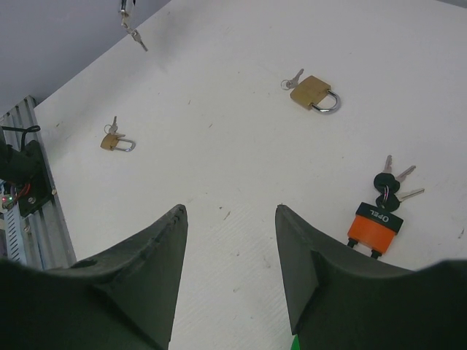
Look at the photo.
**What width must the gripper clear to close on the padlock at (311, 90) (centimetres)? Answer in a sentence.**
The width across the padlock at (311, 90) works out to 4.4 centimeters.

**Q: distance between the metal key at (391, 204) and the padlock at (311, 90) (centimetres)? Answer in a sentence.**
The distance of the metal key at (391, 204) from the padlock at (311, 90) is about 20.0 centimeters.

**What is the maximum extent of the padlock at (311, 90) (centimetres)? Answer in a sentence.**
Lengthwise, the padlock at (311, 90) comes in at around 7.2 centimeters.

